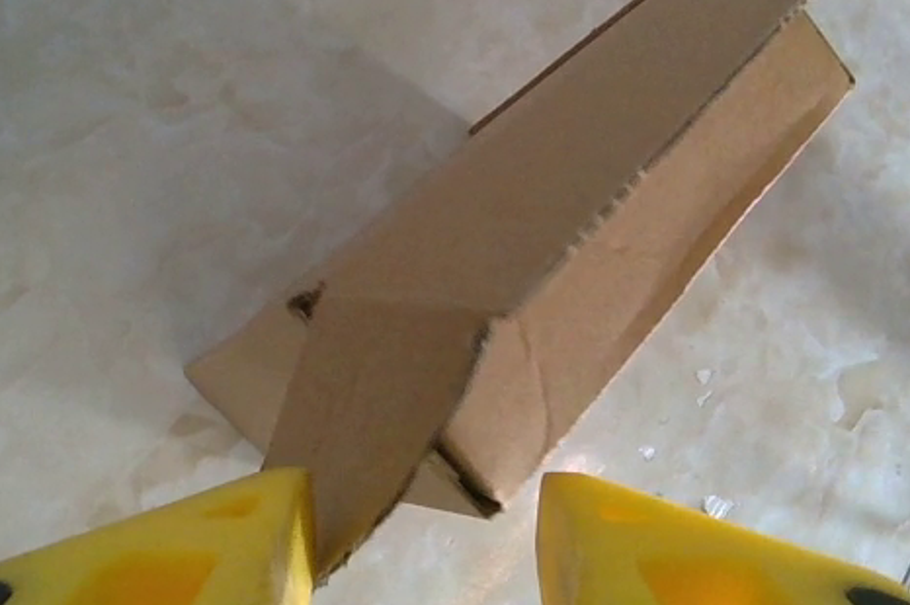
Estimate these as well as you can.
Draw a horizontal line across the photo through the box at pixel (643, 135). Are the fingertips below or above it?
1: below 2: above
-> 1: below
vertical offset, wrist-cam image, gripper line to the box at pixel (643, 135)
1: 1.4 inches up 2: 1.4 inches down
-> 1: 1.4 inches up
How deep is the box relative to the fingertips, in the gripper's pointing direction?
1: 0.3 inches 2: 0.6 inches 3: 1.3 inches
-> 3: 1.3 inches
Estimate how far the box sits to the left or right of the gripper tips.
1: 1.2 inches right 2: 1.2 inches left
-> 1: 1.2 inches right
